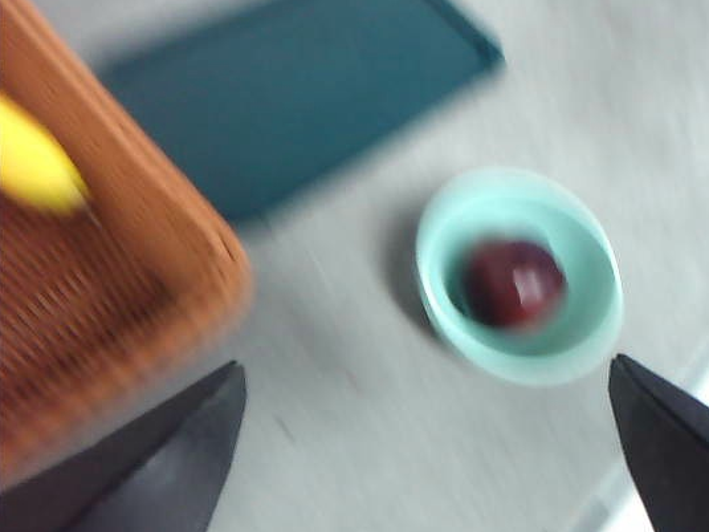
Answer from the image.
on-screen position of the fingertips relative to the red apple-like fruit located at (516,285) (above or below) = below
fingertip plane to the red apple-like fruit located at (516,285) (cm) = 20
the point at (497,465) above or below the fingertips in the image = below
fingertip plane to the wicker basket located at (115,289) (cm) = 19
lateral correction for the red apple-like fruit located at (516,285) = right
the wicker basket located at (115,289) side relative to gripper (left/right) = left
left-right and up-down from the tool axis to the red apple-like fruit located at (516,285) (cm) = right 5 and down 8
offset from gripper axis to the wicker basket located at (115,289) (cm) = left 17 and down 7
